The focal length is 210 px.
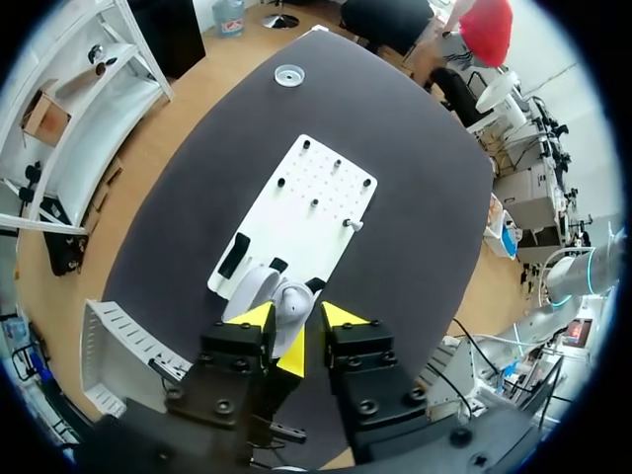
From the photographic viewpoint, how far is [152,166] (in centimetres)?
97.8

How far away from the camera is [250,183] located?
31.7cm

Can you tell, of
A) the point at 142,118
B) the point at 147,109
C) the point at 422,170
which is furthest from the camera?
the point at 142,118

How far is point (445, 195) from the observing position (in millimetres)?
375

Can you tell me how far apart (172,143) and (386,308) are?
4.390 feet

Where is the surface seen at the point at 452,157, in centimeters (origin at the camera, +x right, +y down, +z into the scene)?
(36.3, -17.8, 39.2)

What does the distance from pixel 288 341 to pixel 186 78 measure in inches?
67.75

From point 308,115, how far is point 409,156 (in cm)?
21.6

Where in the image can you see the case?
[269,292]

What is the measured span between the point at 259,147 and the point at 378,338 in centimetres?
32.7

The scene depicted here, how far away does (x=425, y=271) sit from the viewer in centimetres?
35.1

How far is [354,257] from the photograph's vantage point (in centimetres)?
33.1

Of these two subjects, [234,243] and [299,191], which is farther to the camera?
[299,191]

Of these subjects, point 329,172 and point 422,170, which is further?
point 422,170

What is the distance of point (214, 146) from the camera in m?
0.313

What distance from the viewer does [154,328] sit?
271 mm

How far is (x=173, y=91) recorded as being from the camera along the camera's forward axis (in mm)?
1017

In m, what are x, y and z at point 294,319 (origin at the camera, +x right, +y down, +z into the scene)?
(-0.005, 0.046, 0.102)
